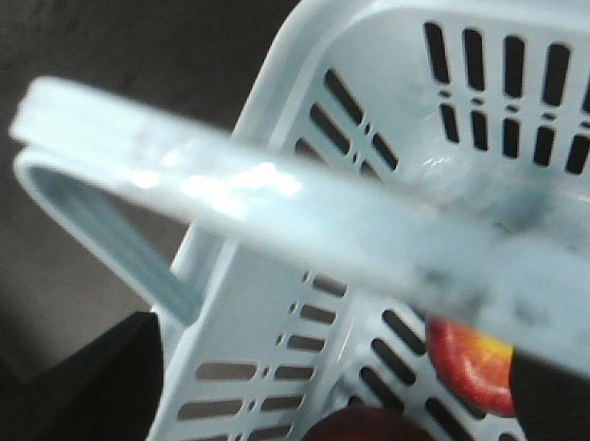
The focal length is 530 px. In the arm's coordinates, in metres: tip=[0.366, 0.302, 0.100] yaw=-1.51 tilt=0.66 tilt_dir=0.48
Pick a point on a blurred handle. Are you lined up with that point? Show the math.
Blurred handle: pixel (319, 247)
Going straight down, the gripper lands at: (426, 348)
Error right in the image ≈ 0.011 m (as if seen from straight overhead; perspective puts the point's pixel left of the landing spot)
Error up in the image ≈ 0.015 m
Image right, in the arm's axes = (cos(yaw), sin(yaw)) = (cos(-1.51), sin(-1.51)) = (0.061, -0.998)
Image up, in the arm's axes = (-sin(yaw), cos(yaw)) = (0.998, 0.061)
Move = error right × image right + error up × image up = 0.011 × (0.061, -0.998) + 0.015 × (0.998, 0.061) = (0.016, -0.010) m
New position = tip + move = (0.366, 0.302) + (0.016, -0.010) = (0.382, 0.292) m
Length of the move = √(0.016² + (-0.010)²) = 0.019 m
Lined up (within 0.02 m)? 0.019 < 0.02, so yes
